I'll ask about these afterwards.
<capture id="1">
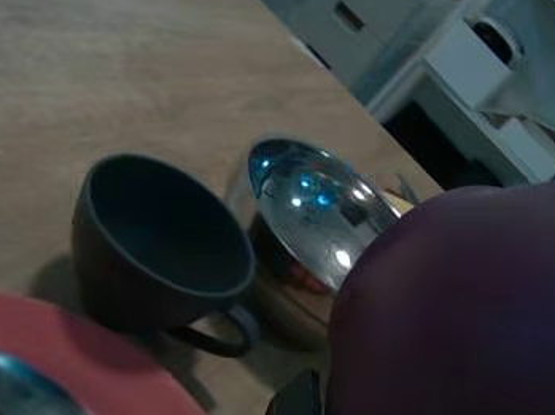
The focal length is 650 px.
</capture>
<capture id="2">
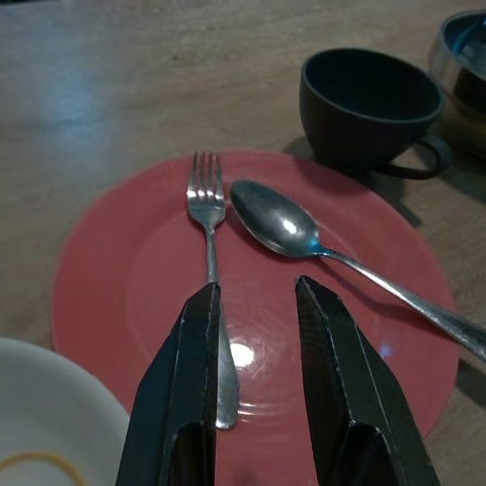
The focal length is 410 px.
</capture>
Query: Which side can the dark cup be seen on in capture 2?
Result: Right
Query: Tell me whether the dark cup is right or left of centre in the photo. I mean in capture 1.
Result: Left
